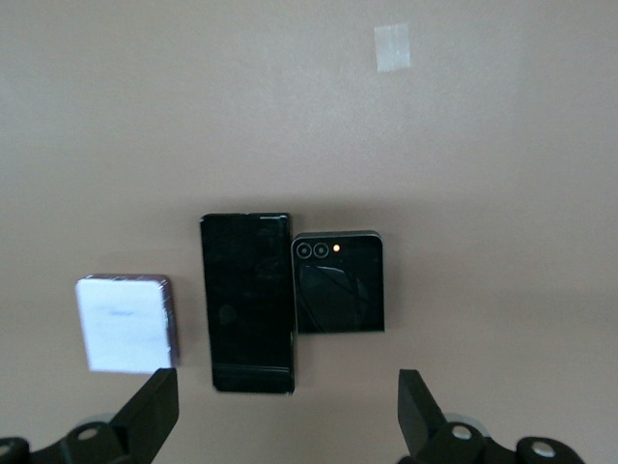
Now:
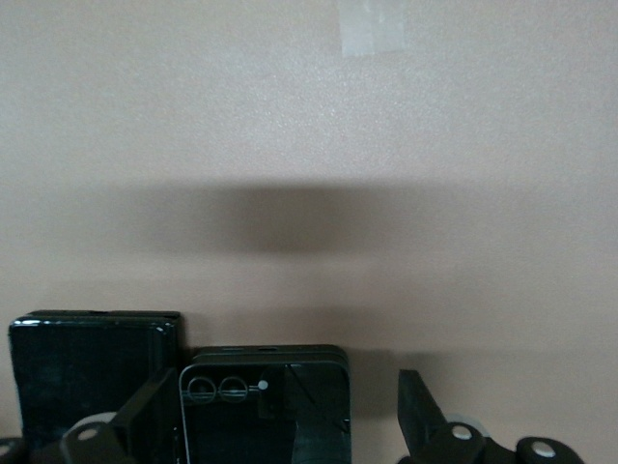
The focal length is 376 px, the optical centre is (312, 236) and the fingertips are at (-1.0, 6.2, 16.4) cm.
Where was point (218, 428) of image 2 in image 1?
[312, 273]
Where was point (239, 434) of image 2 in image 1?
[323, 277]
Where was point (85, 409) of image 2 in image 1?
[239, 266]
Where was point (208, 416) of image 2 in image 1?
[306, 267]
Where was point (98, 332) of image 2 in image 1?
[247, 219]
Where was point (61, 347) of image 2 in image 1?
[228, 229]
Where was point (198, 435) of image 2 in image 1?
[301, 278]
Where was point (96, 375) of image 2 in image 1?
[246, 245]
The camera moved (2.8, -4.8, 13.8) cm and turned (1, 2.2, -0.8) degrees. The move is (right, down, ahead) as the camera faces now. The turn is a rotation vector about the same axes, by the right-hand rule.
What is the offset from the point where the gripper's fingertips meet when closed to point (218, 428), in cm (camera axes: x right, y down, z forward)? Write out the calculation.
In image 1: (312, 273)
Lens distortion: small
With the camera's turn undone = (312, 273) rotated by (-1, -2.2, 0.8) degrees = (297, 280)
Parallax in y = 280 − 428 = -148 px
Pixels from centre = 280 − 236 = 44 px
Depth = (focal length × move down − pixels from centre × move ahead) / parallax = (376 × (-4.8) − 44 × 13.8) / (-148) = (-1804.8 − 607.2) / (-148) = -2412 / (-148) = 16.3 cm
Right of the camera = (x − centre x) × depth / focal length = (218 − 312) × 16.3 / 376 = -4.1 cm
Down from the camera = (y − centre y) × depth / focal length = (428 − 236) × 16.3 / 376 = 8.3 cm
From the fingertips = (right, down, depth) − fingertips = (-4.1, 8.3, 16.3) − (-1.0, 6.2, 16.4) = (-3.1, 2.1, -0.1) cm
Would closing now pinch that exact spot? no
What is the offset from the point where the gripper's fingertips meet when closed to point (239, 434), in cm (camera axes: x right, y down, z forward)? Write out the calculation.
In image 1: (323, 277)
Lens distortion: small
With the camera's turn undone = (323, 277) rotated by (-1, -2.2, 0.8) degrees = (308, 284)
Parallax in y = 284 − 434 = -150 px
Pixels from centre = 284 − 236 = 48 px
Depth = (focal length × move down − pixels from centre × move ahead) / parallax = (376 × (-4.8) − 48 × 13.8) / (-150) = (-1804.8 − 662.4) / (-150) = -2467.2 / (-150) = 16.4 cm
Right of the camera = (x − centre x) × depth / focal length = (239 − 312) × 16.4 / 376 = -3.2 cm
Down from the camera = (y − centre y) × depth / focal length = (434 − 236) × 16.4 / 376 = 8.6 cm
From the fingertips = (right, down, depth) − fingertips = (-3.2, 8.6, 16.4) − (-1.0, 6.2, 16.4) = (-2.2, 2.4, 0.0) cm
Would closing now pinch that exact spot? no
